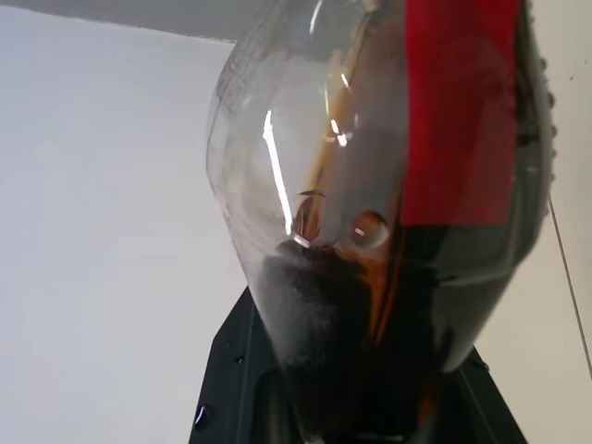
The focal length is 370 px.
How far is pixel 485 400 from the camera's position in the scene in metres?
0.064

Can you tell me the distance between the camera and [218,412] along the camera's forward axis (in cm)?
5.7

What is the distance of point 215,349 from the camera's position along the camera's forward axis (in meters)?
0.067

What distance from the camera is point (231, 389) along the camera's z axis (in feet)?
0.196

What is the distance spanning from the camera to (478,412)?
6.2cm

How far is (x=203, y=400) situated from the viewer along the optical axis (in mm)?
58
